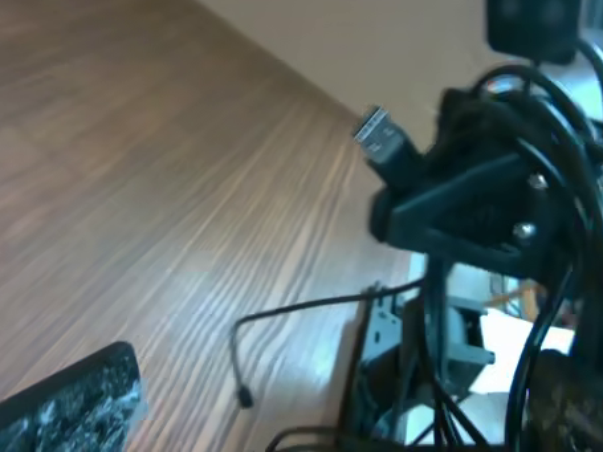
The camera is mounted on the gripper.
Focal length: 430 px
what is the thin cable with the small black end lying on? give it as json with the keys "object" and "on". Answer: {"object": "thin black cable", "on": "wood-grain surface"}
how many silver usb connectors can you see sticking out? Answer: just one
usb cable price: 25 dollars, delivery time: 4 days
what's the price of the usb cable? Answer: 25 dollars
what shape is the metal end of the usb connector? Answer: rectangular
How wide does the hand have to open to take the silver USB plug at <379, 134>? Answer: 17 millimetres
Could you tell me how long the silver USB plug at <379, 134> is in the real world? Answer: 30 millimetres
